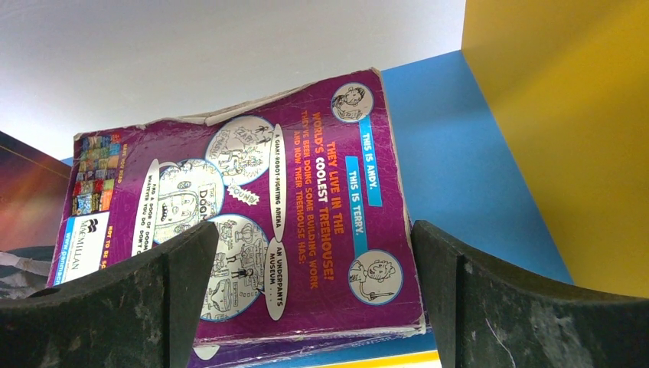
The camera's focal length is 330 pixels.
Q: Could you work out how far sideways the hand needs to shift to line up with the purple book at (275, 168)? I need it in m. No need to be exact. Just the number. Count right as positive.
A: -0.02
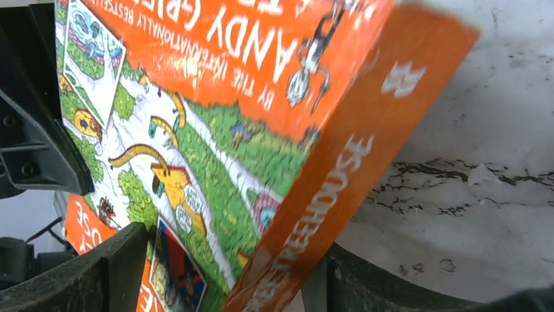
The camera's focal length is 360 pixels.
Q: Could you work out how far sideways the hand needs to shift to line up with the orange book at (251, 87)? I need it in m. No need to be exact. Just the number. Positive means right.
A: +0.01
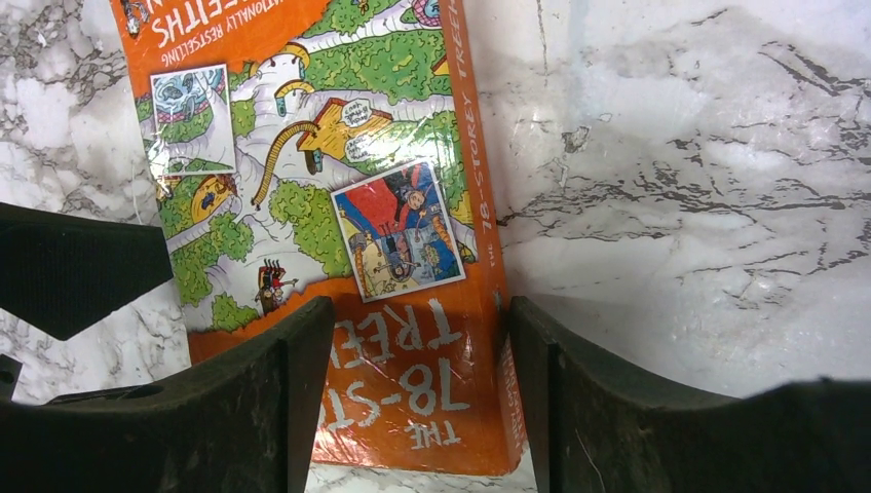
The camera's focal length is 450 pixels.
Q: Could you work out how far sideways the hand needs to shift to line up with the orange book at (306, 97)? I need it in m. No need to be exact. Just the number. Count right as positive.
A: -0.04
